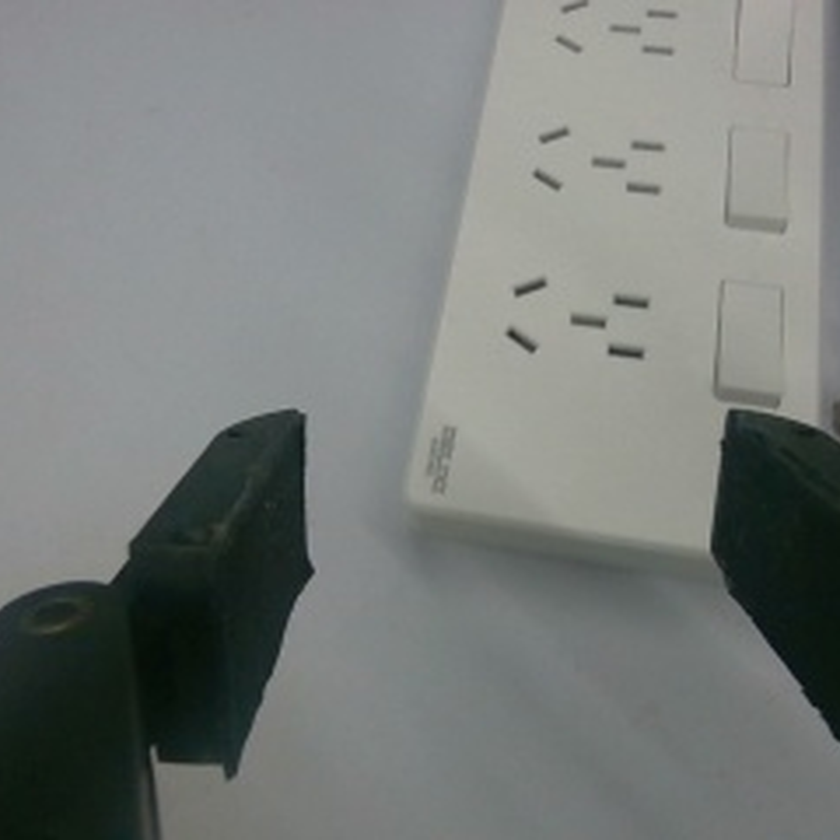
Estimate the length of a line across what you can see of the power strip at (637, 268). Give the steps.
Actual span ~ 8.3 cm
Edges: (461, 239), (817, 298)
Span in pixels = sqrt((817 - 461)**2 + (298 - 239)**2) = 361 px
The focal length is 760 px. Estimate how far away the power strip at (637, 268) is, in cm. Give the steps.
Depth = focal length * actual span / span in pixels = 760 * 8.3 / 361 = 17.5 cm
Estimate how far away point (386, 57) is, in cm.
24.1
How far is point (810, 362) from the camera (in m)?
0.17
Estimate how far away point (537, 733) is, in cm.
16.6
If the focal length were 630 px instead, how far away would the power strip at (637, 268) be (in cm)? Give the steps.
Depth = focal length * actual span / span in pixels = 630 * 8.3 / 361 = 14.5 cm
